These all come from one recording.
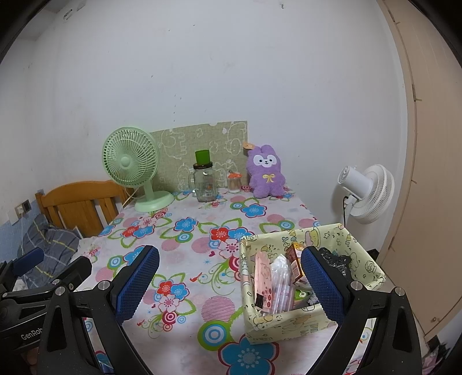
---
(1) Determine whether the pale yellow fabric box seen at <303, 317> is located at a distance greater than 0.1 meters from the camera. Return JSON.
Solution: {"answer": true}
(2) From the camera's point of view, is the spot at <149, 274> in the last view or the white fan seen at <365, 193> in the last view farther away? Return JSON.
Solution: {"answer": "white fan seen at <365, 193> in the last view"}
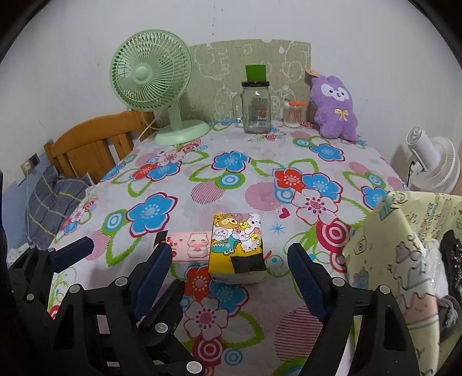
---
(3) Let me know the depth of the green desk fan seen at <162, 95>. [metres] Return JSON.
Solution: {"answer_m": 0.34}
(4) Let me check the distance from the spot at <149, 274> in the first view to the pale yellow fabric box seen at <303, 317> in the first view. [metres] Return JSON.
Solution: {"answer_m": 0.17}
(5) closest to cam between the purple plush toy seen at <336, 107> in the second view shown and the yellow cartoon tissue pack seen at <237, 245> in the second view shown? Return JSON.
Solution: {"answer": "yellow cartoon tissue pack"}
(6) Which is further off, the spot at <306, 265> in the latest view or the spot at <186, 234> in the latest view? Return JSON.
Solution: {"answer": "spot at <186, 234> in the latest view"}
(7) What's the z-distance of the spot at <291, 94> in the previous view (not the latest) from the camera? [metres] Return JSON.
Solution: {"answer_m": 0.63}
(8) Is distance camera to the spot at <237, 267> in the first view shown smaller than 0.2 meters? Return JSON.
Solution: {"answer": false}
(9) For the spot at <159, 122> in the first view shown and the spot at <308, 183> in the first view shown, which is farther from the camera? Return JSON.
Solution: {"answer": "spot at <308, 183> in the first view shown"}
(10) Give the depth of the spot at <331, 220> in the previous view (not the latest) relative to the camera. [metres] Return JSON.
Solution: {"answer_m": 0.89}
